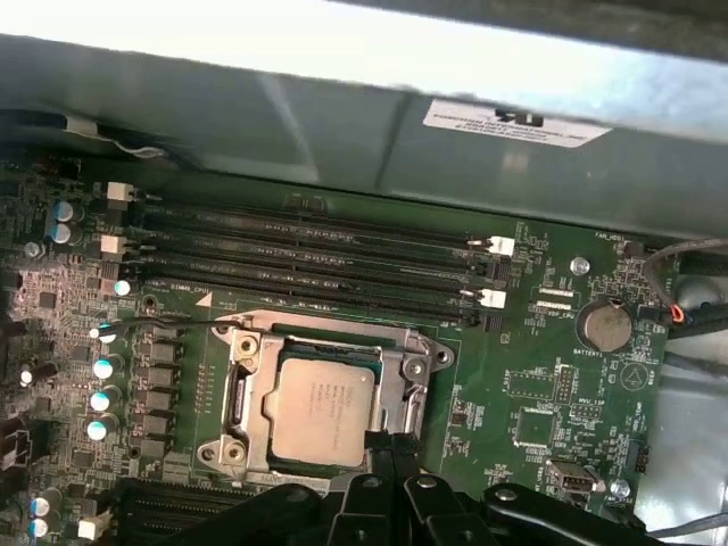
### If I pad the canvas so the socket ends up centred, which side needs no padding, left or right?
Right

### If a vertical line swept across the image from left to right, which would it hit last: the dull metallic coin battery near x=602, y=328 or the socket?
The dull metallic coin battery

### Which side of centre, left or right, is the only one the part of the motherboard near x=535, y=386 is present in?
Right

### From the camera's view, to catch the dull metallic coin battery near x=602, y=328 before it topples sideways into the cpu, put the support on its left or right side?
Left

### Measuring in pixels up from the bottom edge of the photo, is the dull metallic coin battery near x=602, y=328 at a greater height than the cpu?
Yes

